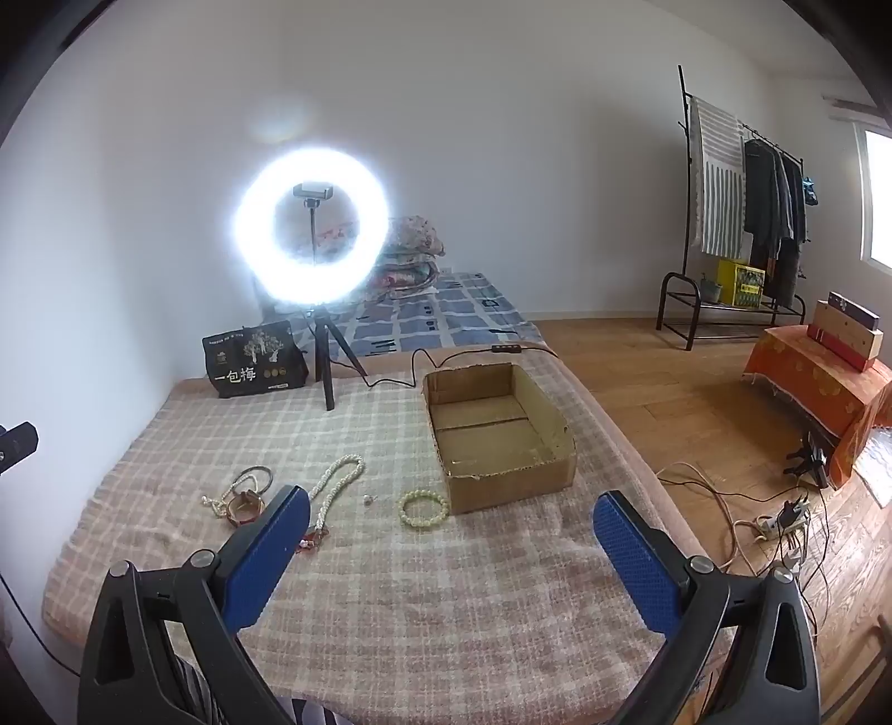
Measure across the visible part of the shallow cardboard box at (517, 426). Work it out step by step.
Real size ≈ 19.3 cm
Opposite edges: (435, 445), (562, 416)
Apparent size = √((562 − 435)² + (445 − 416)²) = 130 px
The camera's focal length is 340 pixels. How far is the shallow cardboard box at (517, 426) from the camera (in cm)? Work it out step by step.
Depth = focal length × real size ÷ apparent size = 340 × 19.3 ÷ 130 = 50.5 cm
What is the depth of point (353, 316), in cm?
119.3
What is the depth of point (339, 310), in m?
1.27
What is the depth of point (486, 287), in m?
1.47
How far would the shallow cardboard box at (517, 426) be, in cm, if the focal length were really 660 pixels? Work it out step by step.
Depth = focal length × real size ÷ apparent size = 660 × 19.3 ÷ 130 = 98.0 cm
